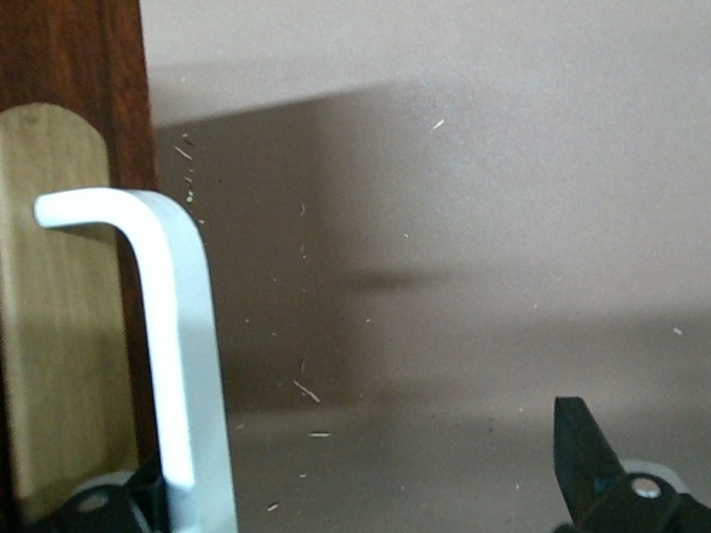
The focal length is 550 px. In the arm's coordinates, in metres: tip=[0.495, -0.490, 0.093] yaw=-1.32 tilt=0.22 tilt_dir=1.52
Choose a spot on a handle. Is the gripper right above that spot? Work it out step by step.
Handle: at (184, 346)
Spot straight below the gripper: (453, 331)
Error right in the image ~ -0.027 m
Error up in the image ~ 0.036 m (as if seen from straight overhead; perspective puts the point's pixel below the landing spot)
Image right, in the arm's axes = (cos(yaw), sin(yaw)) = (cos(-1.32), sin(-1.32)) = (0.248, -0.969)
Image up, in the arm's axes = (-sin(yaw), cos(yaw)) = (0.969, 0.248)
Move = error right * image right + error up * image up = -0.027 * (0.248, -0.969) + 0.036 * (0.969, 0.248) = (0.028, 0.035) m
Goal = tip + move = (0.495, -0.490) + (0.028, 0.035) = (0.523, -0.455) m
Length of the move = sqrt(0.028**2 + 0.035**2) = 0.045 m
Lined up (within 0.02 m)? 0.045 >= 0.02, so no
